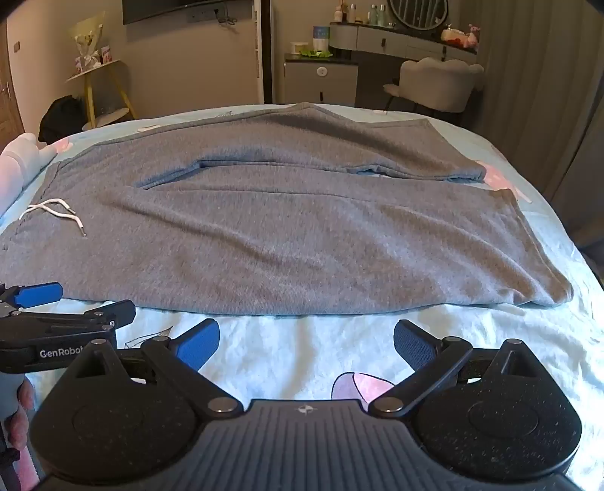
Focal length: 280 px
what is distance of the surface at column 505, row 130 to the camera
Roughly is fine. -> Roughly 43 inches.
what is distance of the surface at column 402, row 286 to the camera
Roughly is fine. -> Roughly 11 inches.
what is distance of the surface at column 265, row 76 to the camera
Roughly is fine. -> Roughly 55 inches.
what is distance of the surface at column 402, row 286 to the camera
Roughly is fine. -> Roughly 11 inches.
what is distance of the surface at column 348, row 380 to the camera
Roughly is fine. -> Roughly 9 inches.
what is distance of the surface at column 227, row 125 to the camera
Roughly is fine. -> Roughly 22 inches.
